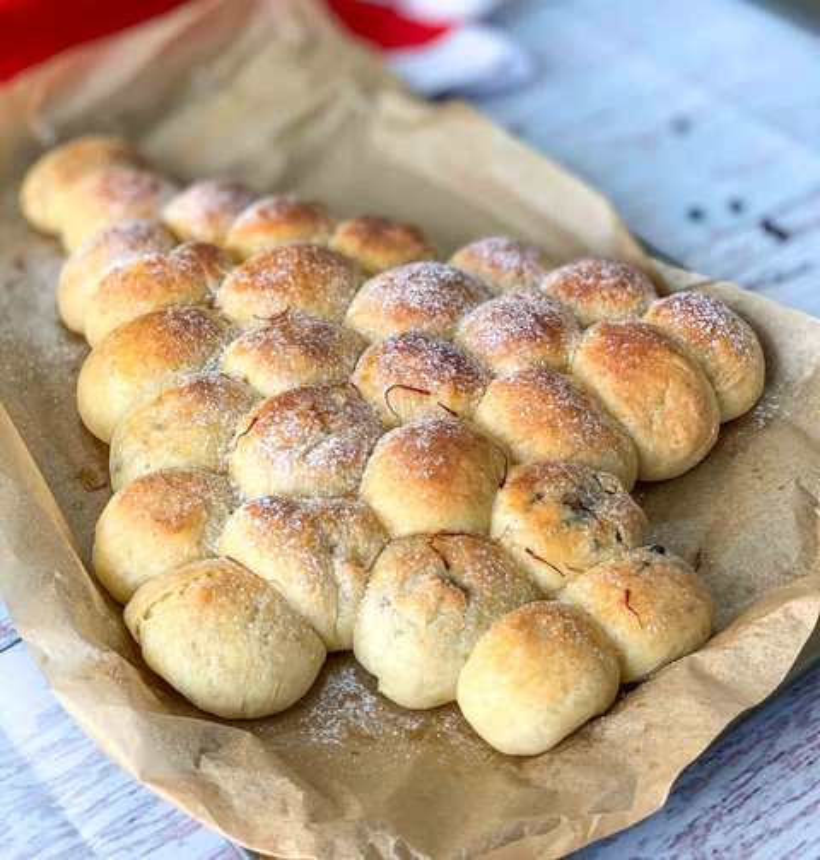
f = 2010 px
[INFO] depth of the golden brown bun at (224,640): 24.0 inches
[INFO] the browned bun top at (433,612) → the golden brown bun at (224,640) length: 2.5 inches
[INFO] the spot at (504,705) ↔ the spot at (600,394) distance: 5.4 inches
[INFO] line length the spot at (496,209) to the spot at (677,688): 12.1 inches
[INFO] the browned bun top at (433,612) distance to camera: 24.0 inches
